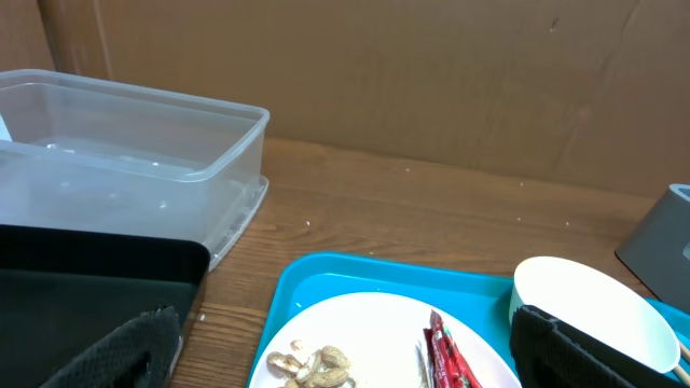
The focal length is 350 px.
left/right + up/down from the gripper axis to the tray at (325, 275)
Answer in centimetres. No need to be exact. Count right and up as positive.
-2, -15
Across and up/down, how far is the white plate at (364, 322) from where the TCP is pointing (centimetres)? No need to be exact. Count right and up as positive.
+2, -15
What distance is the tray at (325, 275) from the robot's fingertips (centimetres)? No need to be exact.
25
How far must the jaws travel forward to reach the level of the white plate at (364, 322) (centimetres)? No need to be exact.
14
